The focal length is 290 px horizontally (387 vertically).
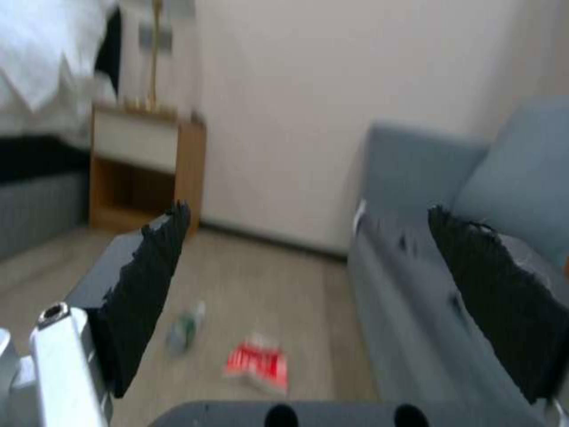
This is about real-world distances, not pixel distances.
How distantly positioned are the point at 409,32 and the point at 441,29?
0.146m

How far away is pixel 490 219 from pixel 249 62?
118.9cm

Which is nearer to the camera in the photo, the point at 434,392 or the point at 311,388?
the point at 434,392

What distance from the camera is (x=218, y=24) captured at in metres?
1.483

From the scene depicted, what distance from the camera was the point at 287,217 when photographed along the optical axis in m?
1.572

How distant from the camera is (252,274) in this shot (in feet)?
4.170

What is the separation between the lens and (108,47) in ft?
4.845

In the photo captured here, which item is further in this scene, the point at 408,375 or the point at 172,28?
the point at 172,28

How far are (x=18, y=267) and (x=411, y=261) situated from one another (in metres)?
1.232

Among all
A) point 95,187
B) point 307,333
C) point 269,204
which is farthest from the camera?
point 269,204

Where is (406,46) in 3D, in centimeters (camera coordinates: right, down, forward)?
(59.6, -61.4, 140.7)

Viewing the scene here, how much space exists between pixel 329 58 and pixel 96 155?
3.728 ft

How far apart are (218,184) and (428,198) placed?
105.6cm

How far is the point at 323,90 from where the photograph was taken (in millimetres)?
1474

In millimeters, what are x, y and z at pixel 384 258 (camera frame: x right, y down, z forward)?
(274, 91, 793)

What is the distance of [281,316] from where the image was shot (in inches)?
40.68

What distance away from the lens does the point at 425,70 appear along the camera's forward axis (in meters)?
1.413

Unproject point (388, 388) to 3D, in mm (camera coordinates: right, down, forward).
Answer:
(234, 297, 652)

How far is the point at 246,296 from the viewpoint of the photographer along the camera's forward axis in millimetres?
1105

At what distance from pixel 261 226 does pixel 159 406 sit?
3.292 feet

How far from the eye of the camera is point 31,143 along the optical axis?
106.3 cm

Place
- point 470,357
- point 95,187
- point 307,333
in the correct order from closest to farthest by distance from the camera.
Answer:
point 470,357, point 307,333, point 95,187

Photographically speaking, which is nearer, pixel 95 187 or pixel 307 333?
pixel 307 333
